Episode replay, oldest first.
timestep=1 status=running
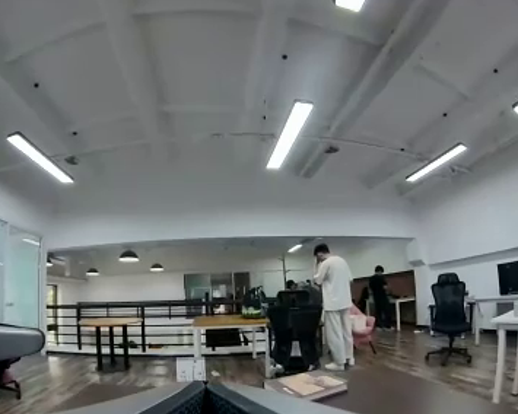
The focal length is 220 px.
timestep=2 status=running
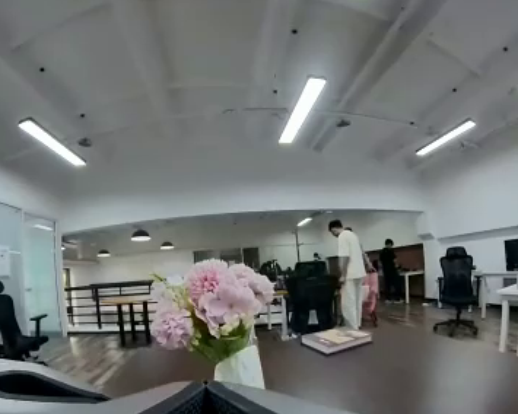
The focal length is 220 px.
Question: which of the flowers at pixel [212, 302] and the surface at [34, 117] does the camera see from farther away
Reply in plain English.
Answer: Depth comparison of the flowers at pixel [212, 302] and the surface at [34, 117]: the farther is the surface at [34, 117].

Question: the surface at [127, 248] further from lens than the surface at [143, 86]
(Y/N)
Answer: Y

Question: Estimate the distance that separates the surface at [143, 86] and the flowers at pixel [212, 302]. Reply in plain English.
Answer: The Euclidean distance from the surface at [143, 86] to the flowers at pixel [212, 302] measures 3.51 meters.

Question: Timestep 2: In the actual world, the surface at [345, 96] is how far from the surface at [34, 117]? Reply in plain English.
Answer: In the real scene, the surface at [345, 96] and the surface at [34, 117] are separated by 4.53 meters, point to point.

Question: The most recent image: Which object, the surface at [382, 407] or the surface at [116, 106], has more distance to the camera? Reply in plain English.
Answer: Comparing how far the surface at [382, 407] and the surface at [116, 106] are from the camera, the farther is the surface at [116, 106].

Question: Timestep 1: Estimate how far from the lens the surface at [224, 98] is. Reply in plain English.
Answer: The surface at [224, 98] has a depth from the camera of 3.04 meters.

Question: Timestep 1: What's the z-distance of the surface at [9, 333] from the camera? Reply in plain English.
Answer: In camera coordinates, the surface at [9, 333] has a depth of 0.09 meters.

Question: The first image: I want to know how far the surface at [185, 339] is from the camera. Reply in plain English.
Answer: The surface at [185, 339] has a depth from the camera of 3.53 meters.

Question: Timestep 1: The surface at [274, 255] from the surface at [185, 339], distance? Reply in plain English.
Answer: The segment joining the surface at [274, 255] and the surface at [185, 339] has a length of 2.85 meters.

